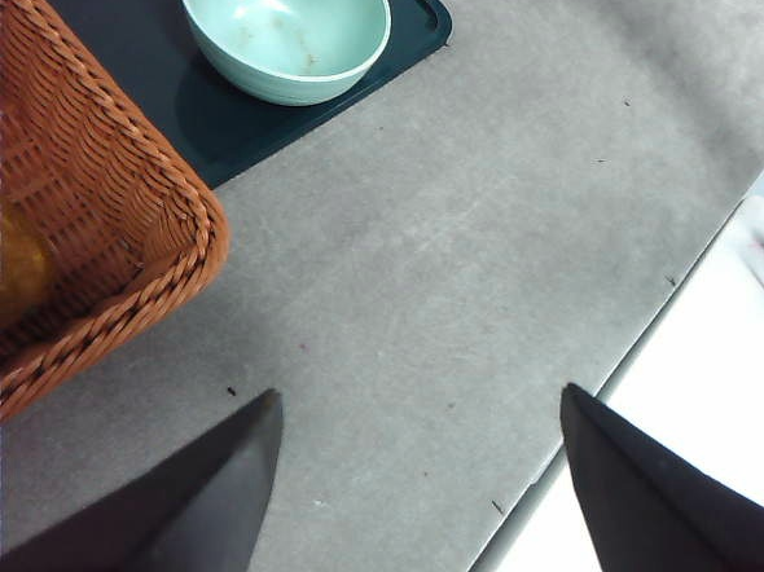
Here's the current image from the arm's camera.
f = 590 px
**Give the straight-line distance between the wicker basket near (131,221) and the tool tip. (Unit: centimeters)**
23.1cm, roughly.

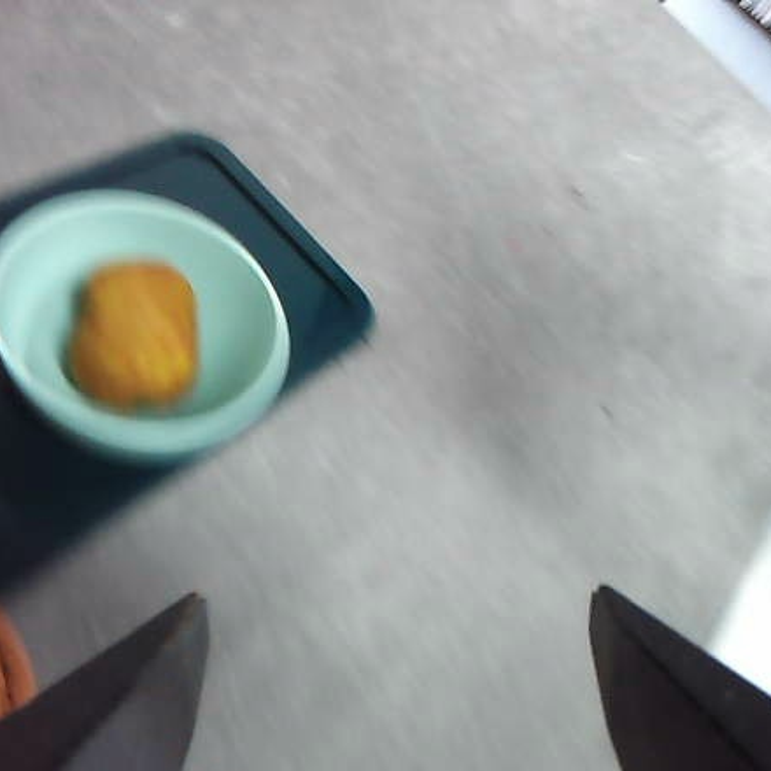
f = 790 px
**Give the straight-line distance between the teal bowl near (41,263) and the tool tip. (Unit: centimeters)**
29.6cm, roughly.

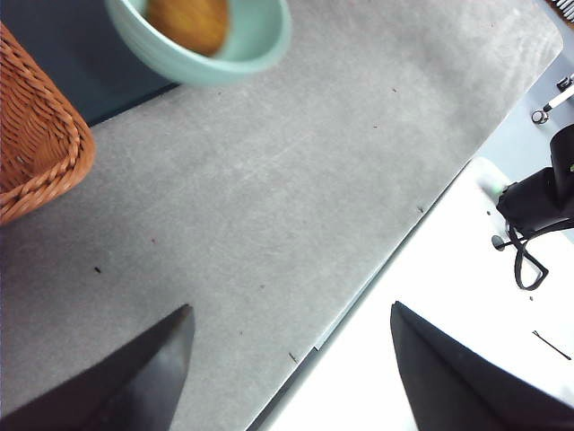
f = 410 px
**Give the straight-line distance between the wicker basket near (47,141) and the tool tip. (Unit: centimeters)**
22.7cm, roughly.

